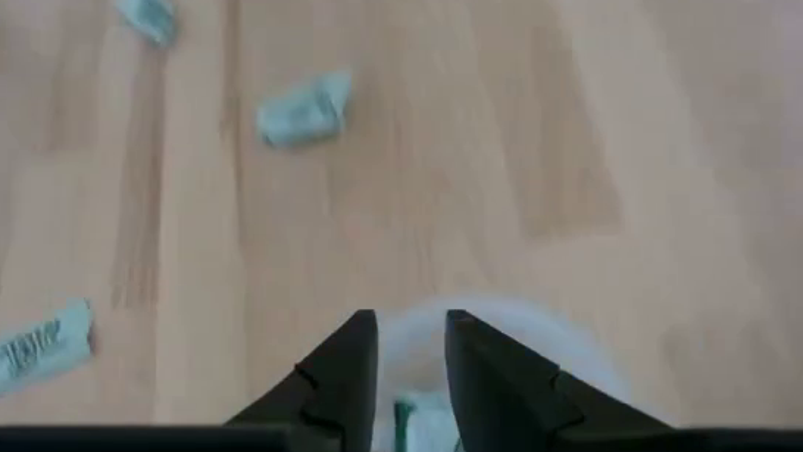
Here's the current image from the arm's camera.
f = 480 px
Measured from the fingertips, the packet near <427, 436> is 10.9 centimetres away.
